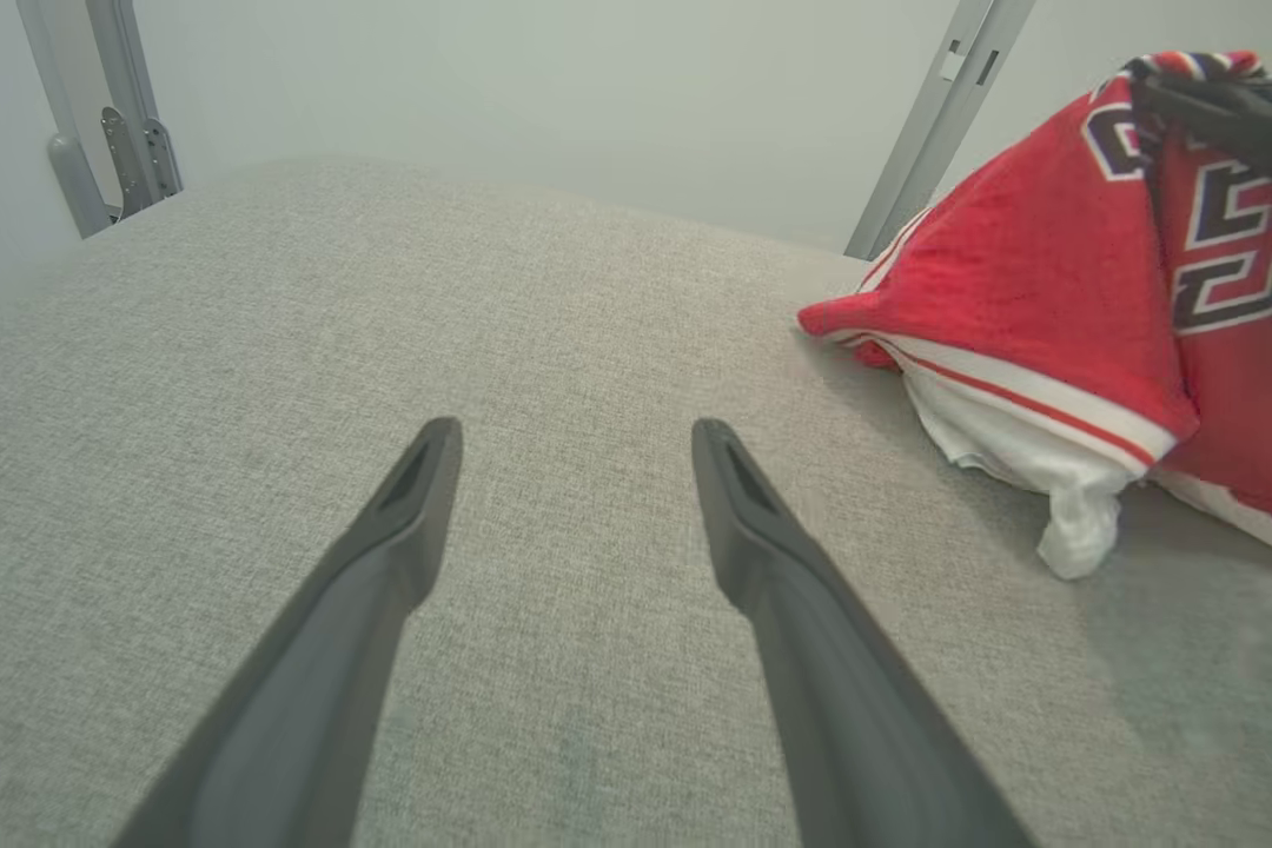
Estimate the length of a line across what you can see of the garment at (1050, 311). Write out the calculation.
Real size ≈ 16.2 cm
Opposite edges: (1036, 129), (1072, 577)
Size in the image = √((1072 - 1036)² + (577 - 129)²) = 449 px
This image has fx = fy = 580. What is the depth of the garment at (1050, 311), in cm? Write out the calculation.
Distance = focal length · real size / size in the image = 580 · 16.2 / 449 = 20.9 cm
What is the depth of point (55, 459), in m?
0.195
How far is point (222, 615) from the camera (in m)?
0.166
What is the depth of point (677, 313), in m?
0.306
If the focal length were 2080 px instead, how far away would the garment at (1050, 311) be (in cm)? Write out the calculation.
Distance = focal length · real size / size in the image = 2080 · 16.2 / 449 = 75.0 cm
